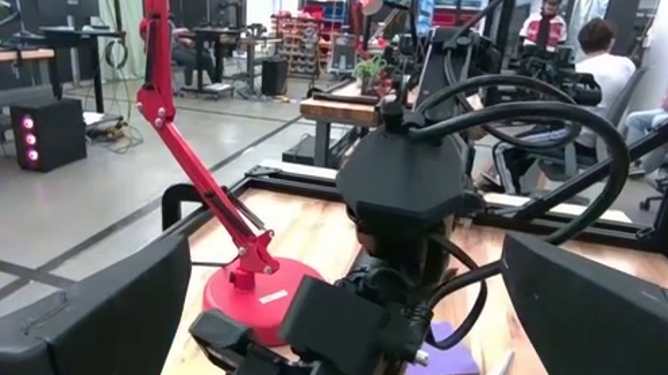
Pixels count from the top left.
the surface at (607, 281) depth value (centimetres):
7.8
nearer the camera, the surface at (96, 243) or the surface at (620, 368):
surface at (620, 368)
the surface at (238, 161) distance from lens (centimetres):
330.7
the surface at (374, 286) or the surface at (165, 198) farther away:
surface at (165, 198)
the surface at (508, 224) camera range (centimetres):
77.8
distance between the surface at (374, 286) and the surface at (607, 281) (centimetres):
18.4
